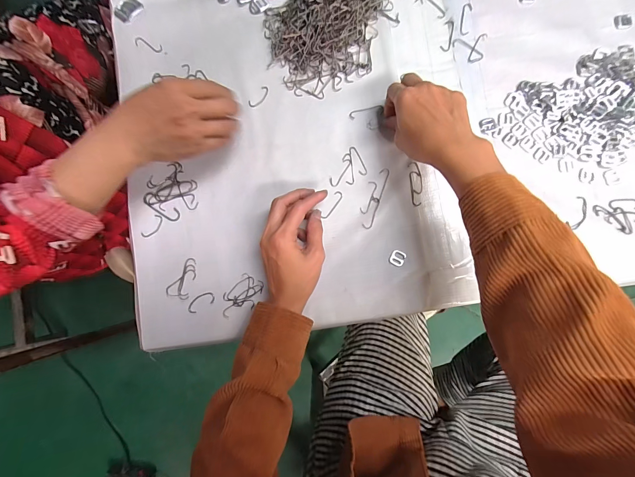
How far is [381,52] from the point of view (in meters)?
0.381

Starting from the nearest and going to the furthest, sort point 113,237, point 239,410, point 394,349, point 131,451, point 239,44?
point 239,410
point 239,44
point 394,349
point 113,237
point 131,451

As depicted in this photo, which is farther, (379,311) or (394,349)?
(394,349)

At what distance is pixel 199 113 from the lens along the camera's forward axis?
28.4cm

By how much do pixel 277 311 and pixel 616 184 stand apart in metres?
0.428

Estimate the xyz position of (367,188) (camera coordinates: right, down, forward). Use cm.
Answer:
(6.3, -6.3, 36.6)

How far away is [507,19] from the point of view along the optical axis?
1.240 ft

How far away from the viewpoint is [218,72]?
1.283 ft

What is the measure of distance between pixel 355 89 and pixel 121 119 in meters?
0.269

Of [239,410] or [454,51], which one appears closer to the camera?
[239,410]

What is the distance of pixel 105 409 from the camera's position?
1.194 meters

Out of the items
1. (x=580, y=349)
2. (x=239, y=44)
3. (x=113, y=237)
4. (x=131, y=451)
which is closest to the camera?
(x=580, y=349)

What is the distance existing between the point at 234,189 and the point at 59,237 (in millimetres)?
180

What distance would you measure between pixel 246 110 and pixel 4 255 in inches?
11.27

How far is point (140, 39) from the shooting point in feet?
1.318

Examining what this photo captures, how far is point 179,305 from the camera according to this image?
365mm

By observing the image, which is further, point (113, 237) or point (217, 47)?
point (113, 237)

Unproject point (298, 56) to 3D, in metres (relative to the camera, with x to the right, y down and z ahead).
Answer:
(-0.024, -0.237, 0.380)

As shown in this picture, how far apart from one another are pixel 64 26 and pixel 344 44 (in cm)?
53.8

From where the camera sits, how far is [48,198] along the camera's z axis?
0.842 ft

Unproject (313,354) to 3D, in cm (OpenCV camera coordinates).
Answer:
(-1.5, 45.0, 113.3)

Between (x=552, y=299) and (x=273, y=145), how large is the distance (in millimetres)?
327

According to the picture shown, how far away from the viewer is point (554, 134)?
360 mm
